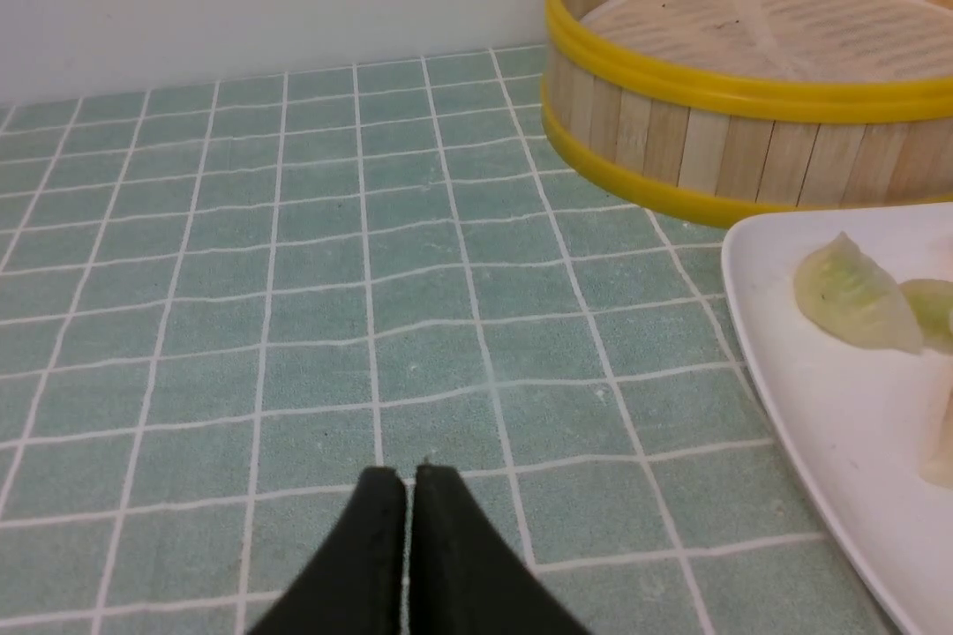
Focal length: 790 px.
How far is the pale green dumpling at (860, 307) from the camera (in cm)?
30.3
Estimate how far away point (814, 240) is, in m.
0.341
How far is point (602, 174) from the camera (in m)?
0.415
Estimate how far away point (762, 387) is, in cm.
28.1
